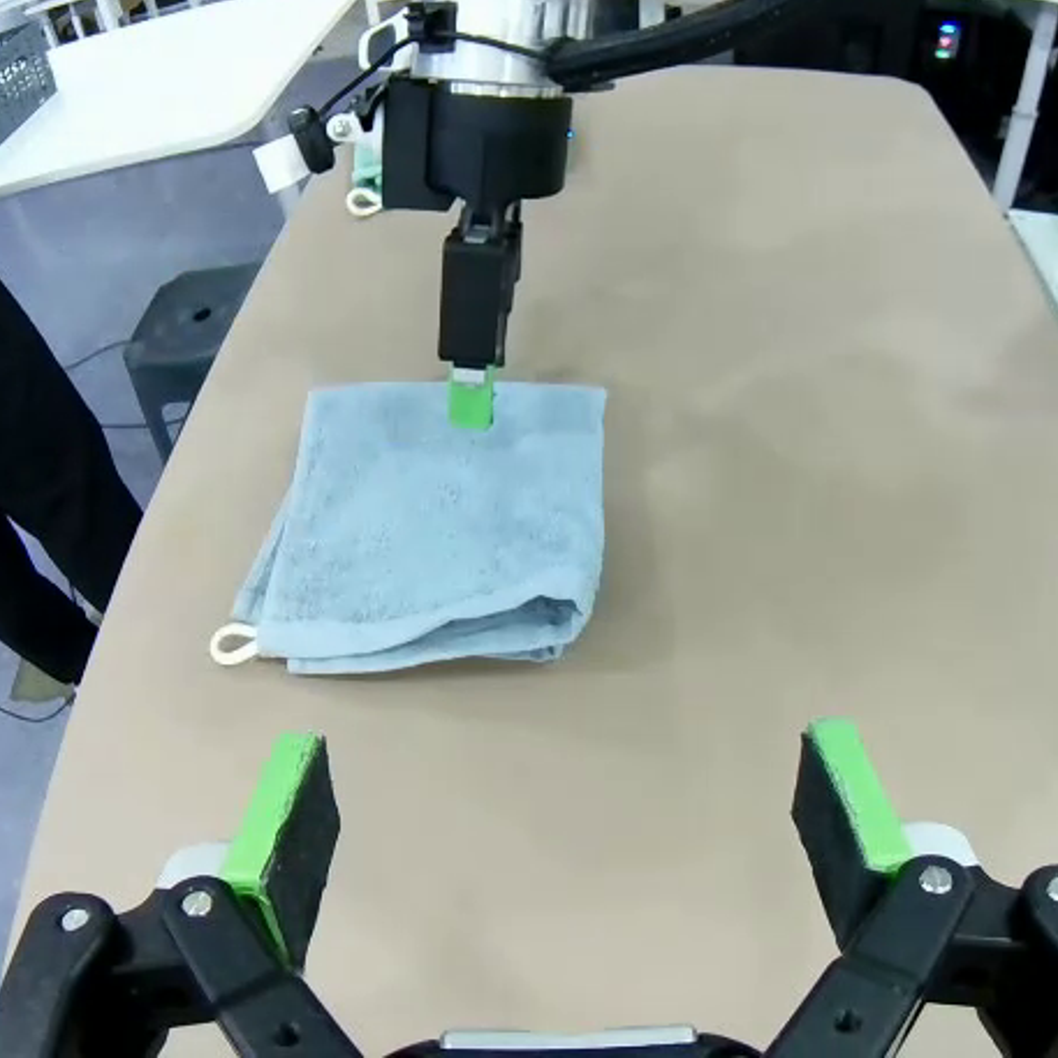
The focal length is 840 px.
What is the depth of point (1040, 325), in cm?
52.0
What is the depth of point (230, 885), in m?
0.090
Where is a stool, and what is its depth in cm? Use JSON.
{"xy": [184, 327], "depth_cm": 133.2}
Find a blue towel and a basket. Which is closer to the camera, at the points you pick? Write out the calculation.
Blue towel: pixel (424, 542), depth ≈ 43.9 cm
Basket: pixel (3, 84), depth ≈ 90.0 cm
Depths: 43.9 < 90.0
Answer: blue towel
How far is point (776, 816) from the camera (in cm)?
33.9
